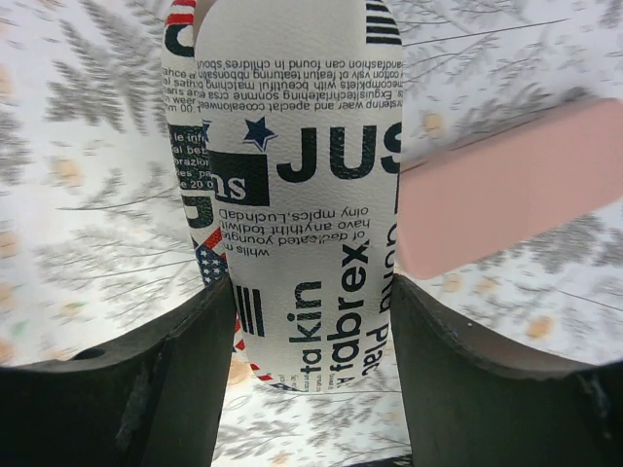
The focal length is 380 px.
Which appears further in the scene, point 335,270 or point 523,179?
point 523,179

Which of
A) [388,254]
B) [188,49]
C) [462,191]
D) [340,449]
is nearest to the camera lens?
[188,49]

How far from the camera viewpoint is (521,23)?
236mm

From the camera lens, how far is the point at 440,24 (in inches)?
9.05

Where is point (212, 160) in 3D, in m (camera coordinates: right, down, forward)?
(-0.031, -0.023, 0.114)

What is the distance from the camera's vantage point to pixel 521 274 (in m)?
0.29

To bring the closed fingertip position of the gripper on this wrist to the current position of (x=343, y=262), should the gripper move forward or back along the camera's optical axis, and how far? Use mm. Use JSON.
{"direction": "back", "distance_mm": 19}

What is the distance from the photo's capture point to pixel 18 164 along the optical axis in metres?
0.22

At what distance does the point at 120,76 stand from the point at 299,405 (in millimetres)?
258

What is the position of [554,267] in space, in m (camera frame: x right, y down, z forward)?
(0.186, 0.023, 0.294)

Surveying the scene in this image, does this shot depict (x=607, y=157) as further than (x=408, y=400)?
Yes

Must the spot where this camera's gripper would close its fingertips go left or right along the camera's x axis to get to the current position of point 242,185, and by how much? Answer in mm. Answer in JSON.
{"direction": "left", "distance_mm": 20}

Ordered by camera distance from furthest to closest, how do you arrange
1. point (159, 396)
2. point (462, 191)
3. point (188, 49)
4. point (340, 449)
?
point (340, 449) > point (462, 191) > point (188, 49) > point (159, 396)

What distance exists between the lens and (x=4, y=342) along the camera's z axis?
250 millimetres

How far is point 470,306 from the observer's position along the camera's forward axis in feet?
0.96

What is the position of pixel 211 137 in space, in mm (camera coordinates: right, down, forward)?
(-30, -29, 111)

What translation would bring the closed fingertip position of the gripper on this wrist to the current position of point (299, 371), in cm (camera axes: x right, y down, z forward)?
(-0.5, 3.5, 0.6)

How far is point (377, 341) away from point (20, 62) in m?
0.24

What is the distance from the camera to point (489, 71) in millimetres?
242

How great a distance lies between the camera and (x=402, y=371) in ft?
0.41

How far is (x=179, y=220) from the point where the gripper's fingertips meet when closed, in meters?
0.13

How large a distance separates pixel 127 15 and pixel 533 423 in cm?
25.1

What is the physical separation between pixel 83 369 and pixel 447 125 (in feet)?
0.80

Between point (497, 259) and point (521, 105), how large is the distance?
0.11 m

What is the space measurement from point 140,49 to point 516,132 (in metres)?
0.23

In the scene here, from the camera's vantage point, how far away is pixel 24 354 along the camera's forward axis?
10.04 inches

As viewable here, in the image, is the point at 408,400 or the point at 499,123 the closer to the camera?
the point at 408,400
